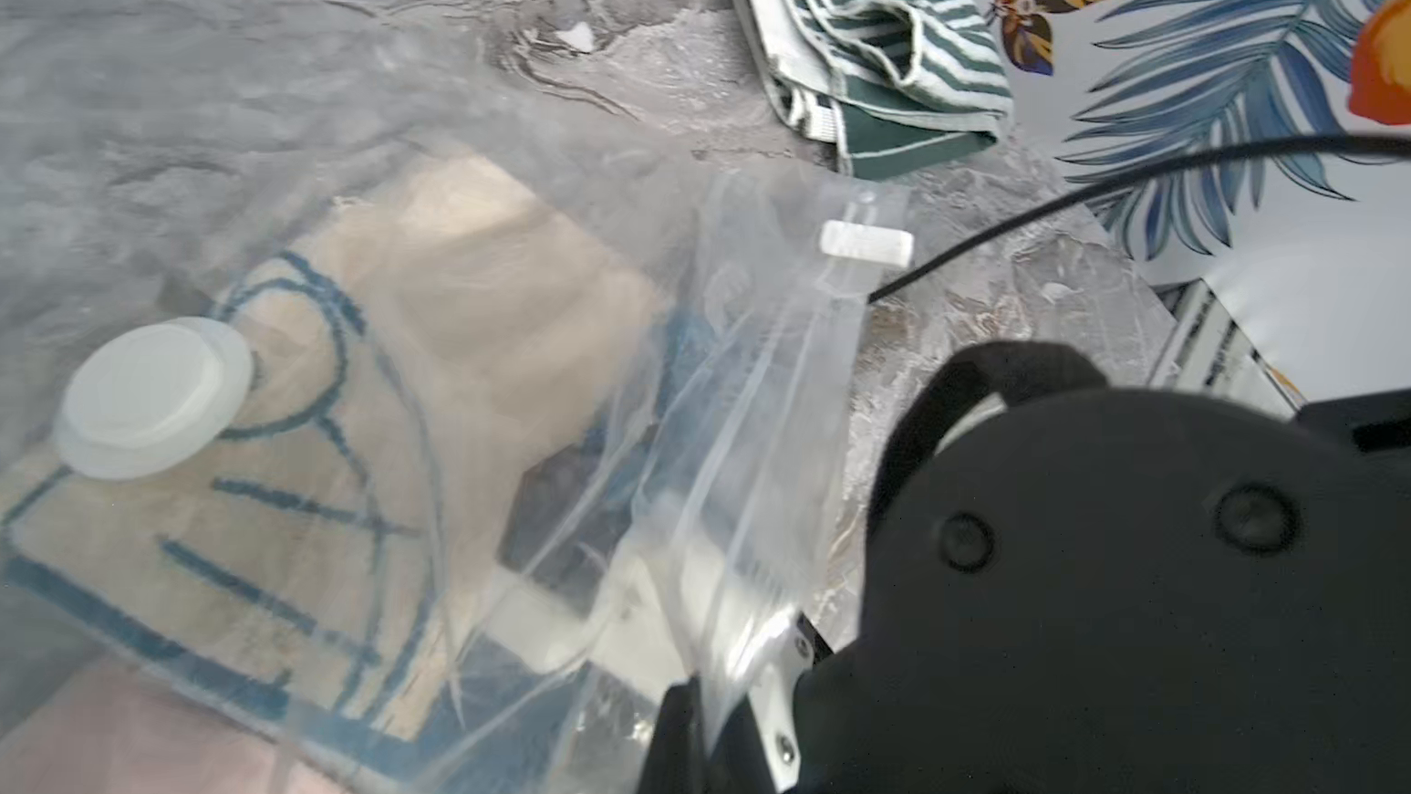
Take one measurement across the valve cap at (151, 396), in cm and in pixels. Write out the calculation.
Physical span ≈ 4.8 cm
Edge pixels: (121, 335), (184, 460)
Span in the image = √((184 - 121)² + (460 - 335)²) = 140 px
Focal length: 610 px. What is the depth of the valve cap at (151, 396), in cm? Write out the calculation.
Distance = focal length · physical span / span in the image = 610 · 4.8 / 140 = 20.9 cm
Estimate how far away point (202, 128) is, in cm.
25.3
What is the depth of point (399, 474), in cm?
24.3
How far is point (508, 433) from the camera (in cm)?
26.4
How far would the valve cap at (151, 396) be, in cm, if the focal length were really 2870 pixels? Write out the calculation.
Distance = focal length · physical span / span in the image = 2870 · 4.8 / 140 = 98.4 cm
